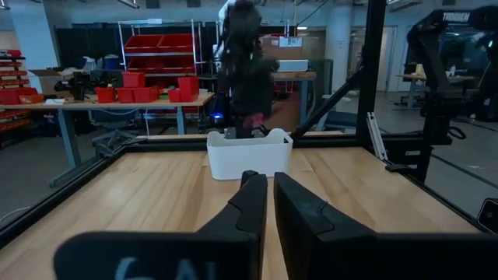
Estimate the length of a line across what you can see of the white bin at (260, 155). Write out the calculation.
Actual span ~ 18.2 cm
Edges: (208, 156), (290, 152)
Apparent span = sqrt((290 - 208)**2 + (156 - 152)**2) = 82 px
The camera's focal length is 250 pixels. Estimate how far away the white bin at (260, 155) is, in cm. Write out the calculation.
Distance = focal length * actual span / apparent span = 250 * 18.2 / 82 = 55.5 cm
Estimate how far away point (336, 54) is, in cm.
468.9
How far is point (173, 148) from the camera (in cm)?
77.3
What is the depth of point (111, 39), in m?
4.165
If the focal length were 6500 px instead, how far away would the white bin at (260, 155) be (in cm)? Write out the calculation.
Distance = focal length * actual span / apparent span = 6500 * 18.2 / 82 = 1442.7 cm
